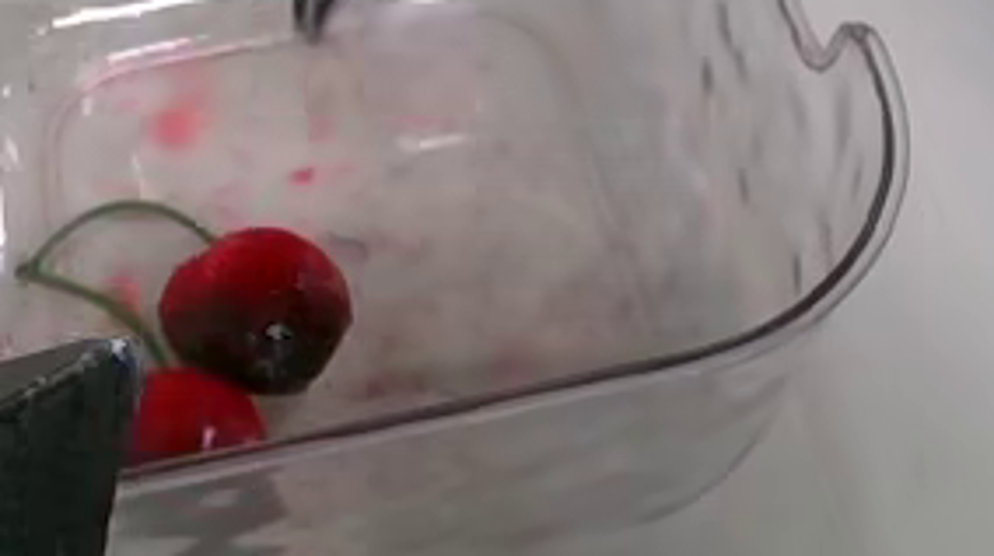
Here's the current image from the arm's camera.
The stem at (113, 309) is how far from the camera? Measure in centimeters. Reply in plain English.
=> Looks like 24.8 cm.
Can I get the width of the red cherry at (253, 309)? Measure in centimeters. Reply in plain English.
=> Somewhere near 3.0 cm.
please estimate depth for the red cherry at (253, 309)
Measure in centimeters. Reply in plain English.
=> It's roughly 23.0 cm from the lens.
